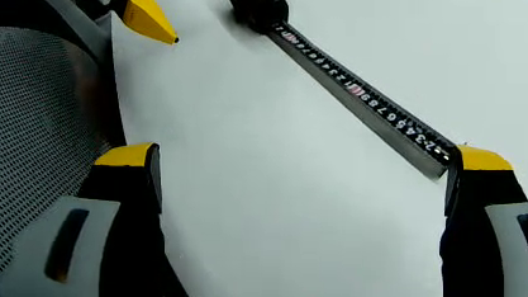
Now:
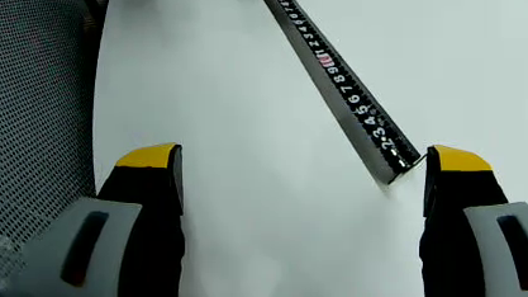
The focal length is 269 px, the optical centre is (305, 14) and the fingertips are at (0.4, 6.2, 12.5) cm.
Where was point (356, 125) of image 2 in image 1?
[399, 137]
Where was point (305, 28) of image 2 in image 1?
[328, 65]
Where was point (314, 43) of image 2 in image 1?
[341, 77]
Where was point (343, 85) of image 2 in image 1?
[379, 108]
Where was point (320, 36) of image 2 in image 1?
[343, 69]
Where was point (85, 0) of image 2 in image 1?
[93, 59]
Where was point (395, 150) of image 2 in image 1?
[437, 148]
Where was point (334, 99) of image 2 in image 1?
[374, 121]
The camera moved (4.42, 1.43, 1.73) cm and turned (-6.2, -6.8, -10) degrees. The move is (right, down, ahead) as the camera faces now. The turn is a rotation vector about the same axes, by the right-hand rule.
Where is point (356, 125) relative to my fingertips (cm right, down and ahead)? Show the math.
Match in image 1: (399, 137)
Lens distortion: too large to triangulate
Estimated depth ~ 16.4 cm
Right of the camera ~ 3.4 cm
Down from the camera ~ 7.2 cm
Offset = (right, down, depth) - fingertips = (3.4, 7.2, 16.4) - (0.4, 6.2, 12.5) = (3.0, 1.0, 3.9) cm
Between the fingers? no
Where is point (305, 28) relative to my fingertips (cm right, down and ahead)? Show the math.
Match in image 1: (328, 65)
Lens distortion: small
Corrected for the turn = (328, 65) rotated by (6.2, 6.8, 10) degrees = (353, 42)
Shift in x = 353 - 305 = 48 px
Pixels from centre = 353 - 305 = 48 px
Depth = (focal length * move right - pixels from centre * move ahead) / shift = (269 * 4.42 - 48 * 1.73) / 48 = (1188.98 - 83.04) / 48 = 1105.94 / 48 = 23.0 cm
Right of the camera = (x - centre x) * depth / focal length = (305 - 305) * 23.0 / 269 = 0.0 cm
Down from the camera = (y - centre y) * depth / focal length = (28 - 14) * 23.0 / 269 = 1.2 cm
Offset = (right, down, depth) - fingertips = (0.0, 1.2, 23.0) - (0.4, 6.2, 12.5) = (-0.4, -5.0, 10.5) cm
Between the fingers? no
